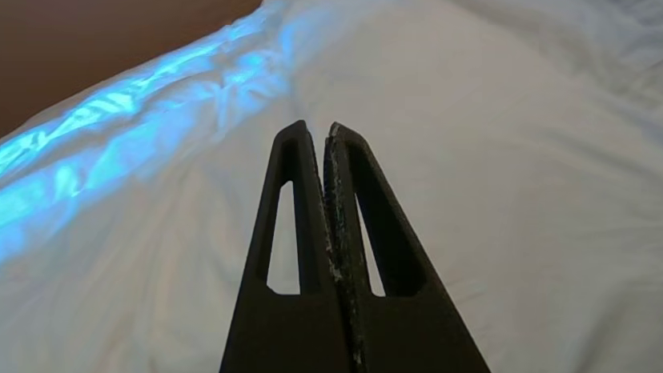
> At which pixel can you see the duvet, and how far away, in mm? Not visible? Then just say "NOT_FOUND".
(x=492, y=206), 469 millimeters
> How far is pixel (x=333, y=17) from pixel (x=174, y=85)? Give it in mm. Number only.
527
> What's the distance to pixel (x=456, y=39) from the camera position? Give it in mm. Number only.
694
